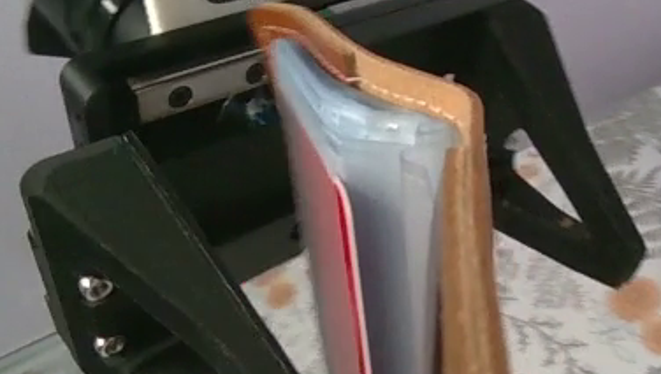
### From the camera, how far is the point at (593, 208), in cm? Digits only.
18.7

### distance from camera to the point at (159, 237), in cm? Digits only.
15.0

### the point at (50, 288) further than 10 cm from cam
yes

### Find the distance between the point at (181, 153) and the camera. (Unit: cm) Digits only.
19.7

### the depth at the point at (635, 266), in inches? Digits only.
7.3

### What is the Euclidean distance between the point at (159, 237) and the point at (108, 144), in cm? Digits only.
2.1

